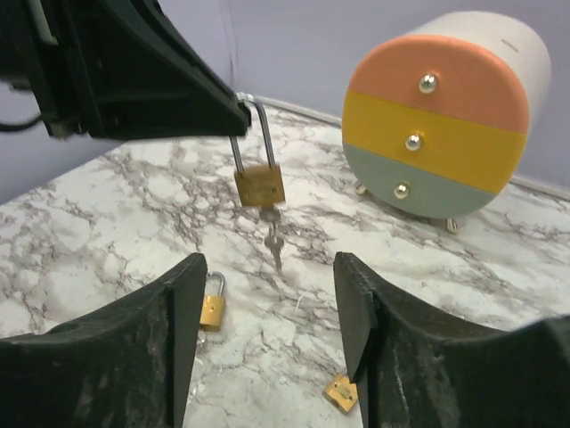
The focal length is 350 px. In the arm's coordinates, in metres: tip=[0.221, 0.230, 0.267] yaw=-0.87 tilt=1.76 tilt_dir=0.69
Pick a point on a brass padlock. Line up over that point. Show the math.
Brass padlock: at (260, 185)
Where the gripper would land: below the image
Error right in the image ≈ -0.009 m
Error up in the image ≈ 0.081 m
Image right, in the arm's axes = (cos(yaw), sin(yaw)) = (cos(-0.87), sin(-0.87)) = (0.645, -0.764)
Image up, in the arm's axes = (-sin(yaw), cos(yaw)) = (0.764, 0.645)
Move = error right · image right + error up · image up = -0.009 · (0.645, -0.764) + 0.081 · (0.764, 0.645) = (0.056, 0.059) m
Goal = tip + move = (0.221, 0.230) + (0.056, 0.059) = (0.277, 0.289) m
Distance to move = √(0.056² + 0.059²) = 0.081 m
Already lined up (within 0.02 m)? 0.081 ≥ 0.02, so no
